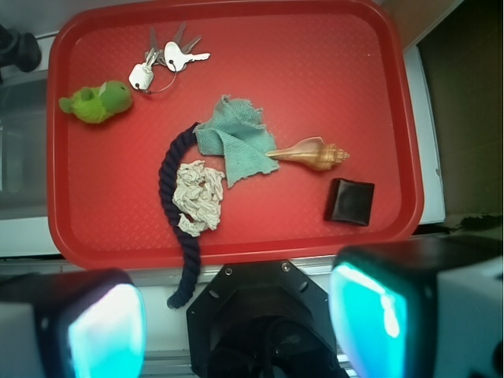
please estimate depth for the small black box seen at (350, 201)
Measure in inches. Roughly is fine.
10in

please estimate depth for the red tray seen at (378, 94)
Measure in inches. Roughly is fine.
12in

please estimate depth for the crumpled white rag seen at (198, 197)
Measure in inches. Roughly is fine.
10in

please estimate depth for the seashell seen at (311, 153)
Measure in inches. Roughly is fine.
11in

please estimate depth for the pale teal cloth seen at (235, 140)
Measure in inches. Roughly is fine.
10in

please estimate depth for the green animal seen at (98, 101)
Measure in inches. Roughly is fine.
10in

